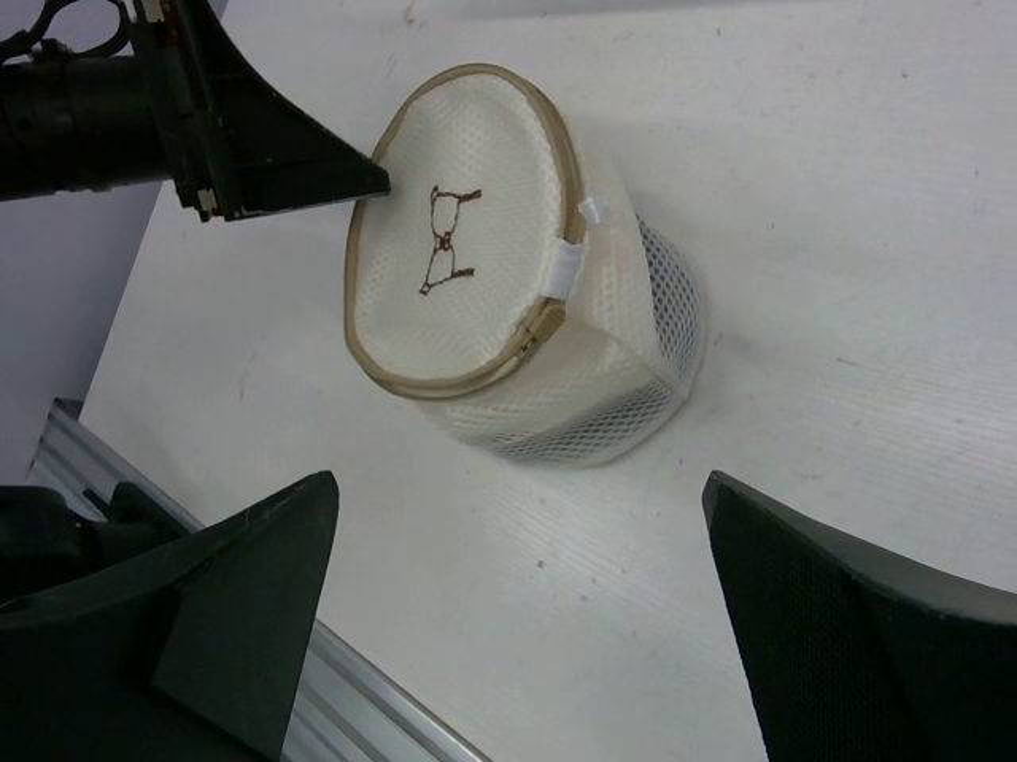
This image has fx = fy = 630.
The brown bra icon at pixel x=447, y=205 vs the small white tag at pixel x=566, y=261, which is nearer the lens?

the small white tag

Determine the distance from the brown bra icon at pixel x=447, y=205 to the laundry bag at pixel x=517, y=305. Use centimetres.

7.8cm

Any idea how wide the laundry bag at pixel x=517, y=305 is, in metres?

0.141m

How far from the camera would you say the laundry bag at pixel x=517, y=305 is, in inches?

10.3in

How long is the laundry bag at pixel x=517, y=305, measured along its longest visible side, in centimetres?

21.3cm

